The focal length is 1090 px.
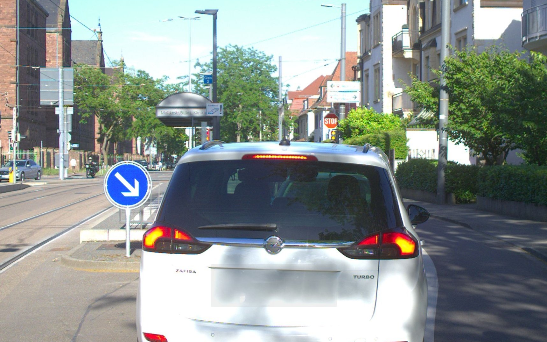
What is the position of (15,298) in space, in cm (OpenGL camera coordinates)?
(-278, -137, -1173)

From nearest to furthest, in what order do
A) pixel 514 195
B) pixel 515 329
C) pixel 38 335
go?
pixel 38 335, pixel 515 329, pixel 514 195

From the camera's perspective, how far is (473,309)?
11.5 metres

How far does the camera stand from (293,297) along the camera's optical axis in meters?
6.25

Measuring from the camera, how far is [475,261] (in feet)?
55.2

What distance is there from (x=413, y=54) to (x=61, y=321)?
55216mm

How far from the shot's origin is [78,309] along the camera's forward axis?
11.1m

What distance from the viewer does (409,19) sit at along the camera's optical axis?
2633 inches

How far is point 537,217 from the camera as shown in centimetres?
2642

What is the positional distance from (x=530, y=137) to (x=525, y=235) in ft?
41.5

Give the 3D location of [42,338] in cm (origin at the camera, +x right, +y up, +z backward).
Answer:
(-196, -141, -923)

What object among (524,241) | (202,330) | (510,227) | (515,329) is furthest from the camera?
(510,227)

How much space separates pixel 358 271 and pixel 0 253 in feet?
39.6

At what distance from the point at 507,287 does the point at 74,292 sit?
531 cm

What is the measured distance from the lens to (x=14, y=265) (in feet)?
50.5

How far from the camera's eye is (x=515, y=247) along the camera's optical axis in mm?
19587

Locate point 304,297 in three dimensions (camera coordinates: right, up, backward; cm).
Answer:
(18, -73, -636)

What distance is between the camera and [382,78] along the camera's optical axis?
71275 millimetres

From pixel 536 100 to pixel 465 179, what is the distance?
5.60 metres

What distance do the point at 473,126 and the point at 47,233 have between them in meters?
16.7

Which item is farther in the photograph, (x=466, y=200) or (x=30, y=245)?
(x=466, y=200)

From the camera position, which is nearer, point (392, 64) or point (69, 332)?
point (69, 332)

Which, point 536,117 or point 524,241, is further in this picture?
point 536,117
